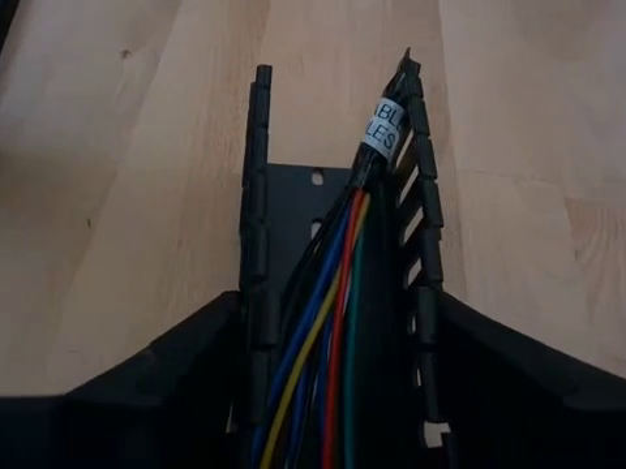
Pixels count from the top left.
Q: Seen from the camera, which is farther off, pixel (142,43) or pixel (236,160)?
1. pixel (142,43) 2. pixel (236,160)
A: 1
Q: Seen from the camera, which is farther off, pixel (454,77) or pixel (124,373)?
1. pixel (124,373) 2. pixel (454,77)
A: 2
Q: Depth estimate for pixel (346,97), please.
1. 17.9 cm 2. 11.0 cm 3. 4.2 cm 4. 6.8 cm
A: 1
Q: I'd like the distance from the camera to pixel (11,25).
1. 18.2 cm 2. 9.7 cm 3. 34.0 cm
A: 1
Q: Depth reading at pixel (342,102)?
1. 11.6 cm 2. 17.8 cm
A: 2
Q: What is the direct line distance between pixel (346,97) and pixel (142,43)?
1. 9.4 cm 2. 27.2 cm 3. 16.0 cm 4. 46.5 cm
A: 1
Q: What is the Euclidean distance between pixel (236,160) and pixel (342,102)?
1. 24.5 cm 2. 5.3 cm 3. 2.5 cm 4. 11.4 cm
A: 2
